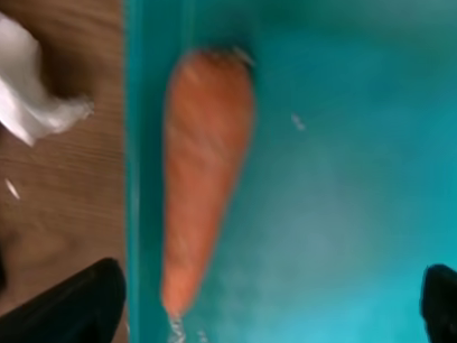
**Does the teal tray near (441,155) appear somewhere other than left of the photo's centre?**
yes

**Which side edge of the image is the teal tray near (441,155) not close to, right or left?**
left

